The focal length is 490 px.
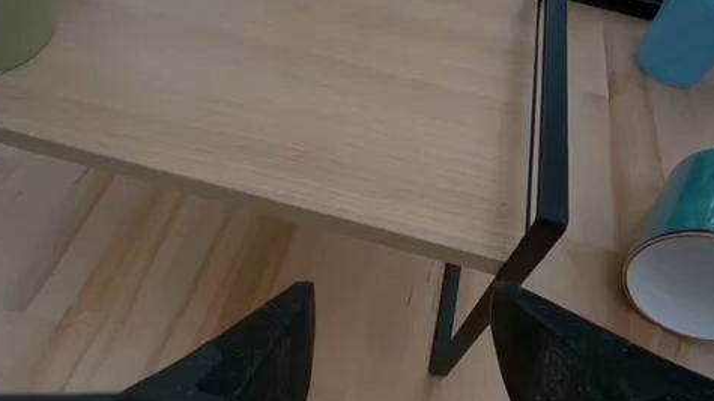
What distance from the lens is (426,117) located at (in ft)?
0.769

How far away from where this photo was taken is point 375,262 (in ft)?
1.160

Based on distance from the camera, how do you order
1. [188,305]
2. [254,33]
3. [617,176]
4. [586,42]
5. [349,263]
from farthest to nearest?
[586,42]
[617,176]
[349,263]
[188,305]
[254,33]

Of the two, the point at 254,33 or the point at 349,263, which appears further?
the point at 349,263

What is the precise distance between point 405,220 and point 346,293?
0.151m

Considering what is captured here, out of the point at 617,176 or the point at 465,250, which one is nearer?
the point at 465,250

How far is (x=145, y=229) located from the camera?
349 mm

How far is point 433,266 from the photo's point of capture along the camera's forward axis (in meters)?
0.357

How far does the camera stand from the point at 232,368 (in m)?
0.065

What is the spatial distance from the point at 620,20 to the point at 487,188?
0.492 m

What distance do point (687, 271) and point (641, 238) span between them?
3.5 cm

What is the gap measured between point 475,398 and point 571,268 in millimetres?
133

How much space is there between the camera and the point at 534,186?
0.189 meters

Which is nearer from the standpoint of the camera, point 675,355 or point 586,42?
point 675,355

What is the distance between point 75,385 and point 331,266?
0.172 metres

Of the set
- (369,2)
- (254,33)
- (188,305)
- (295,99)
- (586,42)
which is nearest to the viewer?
(295,99)

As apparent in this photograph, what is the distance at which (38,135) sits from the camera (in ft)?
0.670

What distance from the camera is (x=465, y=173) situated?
0.216 meters

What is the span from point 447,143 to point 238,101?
0.323 feet

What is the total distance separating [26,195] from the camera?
1.160 ft

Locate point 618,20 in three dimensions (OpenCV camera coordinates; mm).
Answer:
(311, -214, 577)

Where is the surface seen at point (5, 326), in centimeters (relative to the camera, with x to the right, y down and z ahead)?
(-21.7, 7.8, 29.8)

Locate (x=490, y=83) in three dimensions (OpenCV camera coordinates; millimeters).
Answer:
(70, -61, 254)
